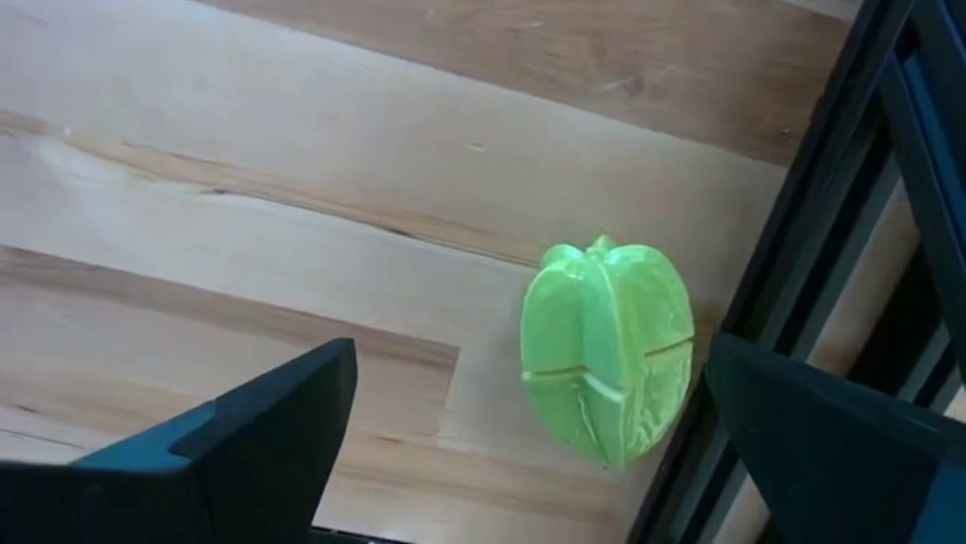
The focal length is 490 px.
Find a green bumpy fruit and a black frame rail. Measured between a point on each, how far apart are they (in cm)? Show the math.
Green bumpy fruit: pixel (609, 322), depth ~ 13.2 cm
Black frame rail: pixel (886, 130), depth ~ 13.3 cm
Gap in the image plane ~ 9.3 cm
Depth gap = 13.3 - 13.2 = 0.1 cm
Total distance = sqrt(gap in the image plane**2 + depth gap**2) = sqrt(9.3**2 + 0.1**2) = 9.3 cm
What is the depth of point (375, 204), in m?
0.16
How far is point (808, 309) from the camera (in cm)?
15.2
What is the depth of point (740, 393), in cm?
9.5
